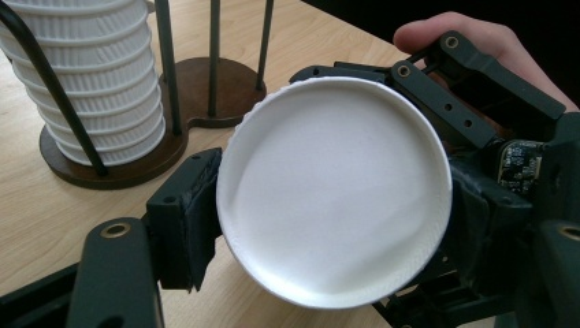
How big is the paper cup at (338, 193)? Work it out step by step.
Physical size ≈ 5.9 cm
Edges: (216, 193), (450, 193)
Size in pixels = 450 − 216 = 234 px
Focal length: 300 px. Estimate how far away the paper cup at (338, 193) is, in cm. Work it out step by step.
Distance = focal length × physical size / size in pixels = 300 × 5.9 / 234 = 7.6 cm
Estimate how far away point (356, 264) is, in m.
0.078
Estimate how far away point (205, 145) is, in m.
0.263
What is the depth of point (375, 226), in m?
0.078
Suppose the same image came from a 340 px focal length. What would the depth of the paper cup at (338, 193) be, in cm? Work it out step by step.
Distance = focal length × physical size / size in pixels = 340 × 5.9 / 234 = 8.6 cm
